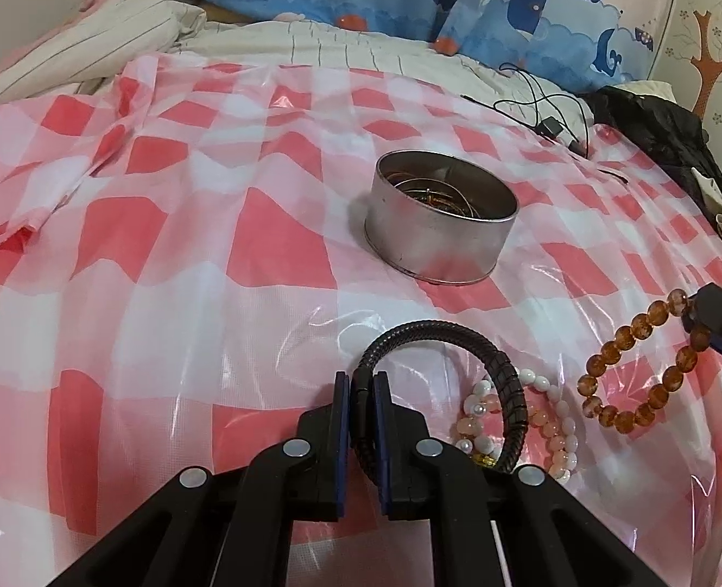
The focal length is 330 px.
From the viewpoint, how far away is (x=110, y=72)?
13.90 inches

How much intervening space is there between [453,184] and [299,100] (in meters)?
0.264

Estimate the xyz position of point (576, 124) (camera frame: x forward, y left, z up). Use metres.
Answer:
(0.623, -0.532, 0.418)

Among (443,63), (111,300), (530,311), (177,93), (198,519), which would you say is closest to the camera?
(198,519)

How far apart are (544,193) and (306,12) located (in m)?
0.815

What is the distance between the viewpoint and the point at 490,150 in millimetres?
356

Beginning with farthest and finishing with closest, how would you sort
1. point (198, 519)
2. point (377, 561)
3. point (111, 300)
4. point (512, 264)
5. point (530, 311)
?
1. point (512, 264)
2. point (530, 311)
3. point (111, 300)
4. point (377, 561)
5. point (198, 519)

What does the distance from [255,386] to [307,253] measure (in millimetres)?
78

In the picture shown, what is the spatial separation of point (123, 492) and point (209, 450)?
38 mm

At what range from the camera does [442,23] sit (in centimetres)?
70.5

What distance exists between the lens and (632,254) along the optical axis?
0.849 feet

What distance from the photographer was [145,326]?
0.117 metres

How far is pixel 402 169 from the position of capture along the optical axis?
0.231 meters

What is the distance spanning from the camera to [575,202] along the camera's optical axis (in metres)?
0.290

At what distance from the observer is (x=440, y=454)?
0.074 metres

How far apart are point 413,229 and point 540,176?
9.58 inches

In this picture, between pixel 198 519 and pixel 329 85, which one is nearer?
pixel 198 519

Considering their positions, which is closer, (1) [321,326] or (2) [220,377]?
(2) [220,377]

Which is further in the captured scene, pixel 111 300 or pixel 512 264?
pixel 512 264

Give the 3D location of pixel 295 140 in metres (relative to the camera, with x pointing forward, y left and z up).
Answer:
(0.240, 0.051, 0.120)

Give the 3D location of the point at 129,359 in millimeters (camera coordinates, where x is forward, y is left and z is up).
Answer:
(107, 91, -26)

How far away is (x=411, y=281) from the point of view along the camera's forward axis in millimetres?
195
